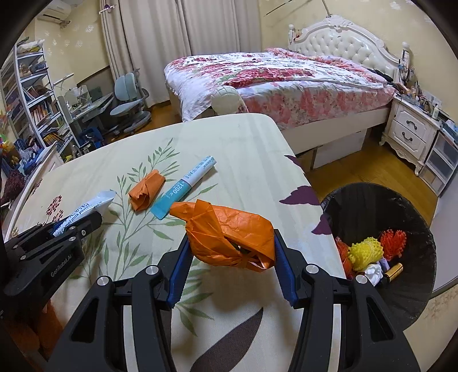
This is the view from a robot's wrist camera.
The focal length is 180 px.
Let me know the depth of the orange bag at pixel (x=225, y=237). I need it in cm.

9.7 cm

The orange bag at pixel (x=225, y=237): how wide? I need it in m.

0.036 m

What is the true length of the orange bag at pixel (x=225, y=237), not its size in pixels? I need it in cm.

5.3 cm

